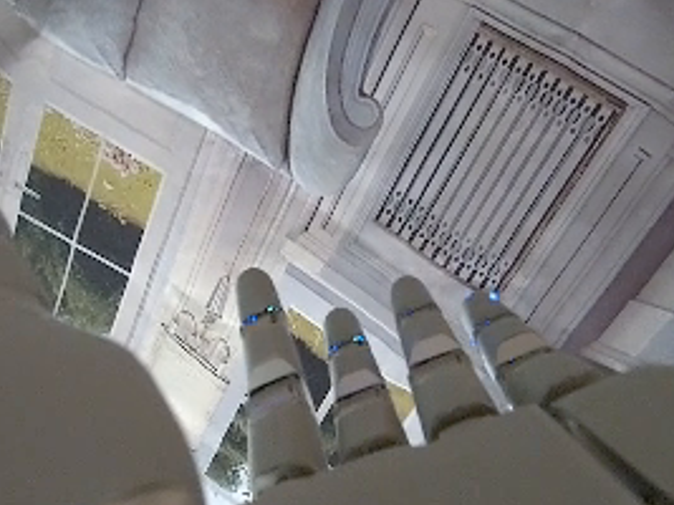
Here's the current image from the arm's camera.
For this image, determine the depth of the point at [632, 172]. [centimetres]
51.4 cm.
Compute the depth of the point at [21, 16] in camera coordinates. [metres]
0.635 m.
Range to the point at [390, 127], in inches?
21.9 in.
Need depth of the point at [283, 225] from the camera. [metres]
0.602 m.
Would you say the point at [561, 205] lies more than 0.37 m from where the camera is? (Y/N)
Y.
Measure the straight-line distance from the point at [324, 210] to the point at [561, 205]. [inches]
8.8 in.
